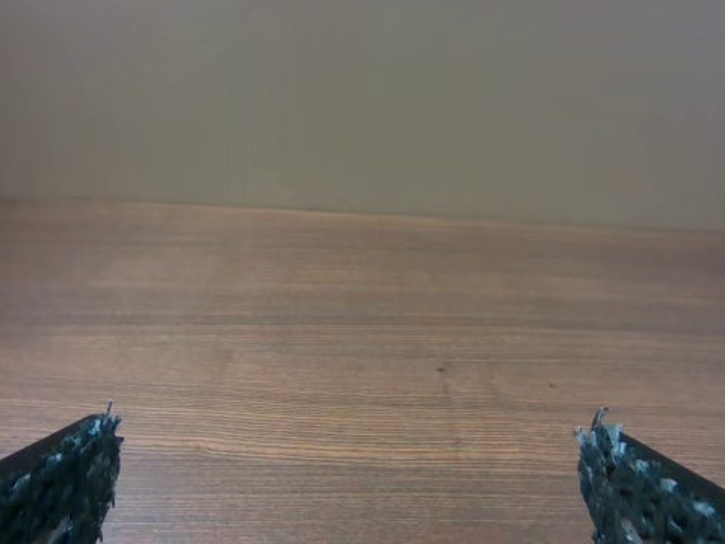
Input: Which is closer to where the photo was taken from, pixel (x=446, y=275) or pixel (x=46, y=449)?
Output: pixel (x=46, y=449)
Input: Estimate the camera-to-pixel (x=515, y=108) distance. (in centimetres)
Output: about 56.9 centimetres
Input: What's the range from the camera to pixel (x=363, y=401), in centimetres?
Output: about 34.2 centimetres
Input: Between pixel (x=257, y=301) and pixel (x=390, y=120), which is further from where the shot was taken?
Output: pixel (x=390, y=120)
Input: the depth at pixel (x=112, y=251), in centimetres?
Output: about 50.0 centimetres
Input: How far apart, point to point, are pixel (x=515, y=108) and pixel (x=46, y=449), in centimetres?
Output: about 58.6 centimetres
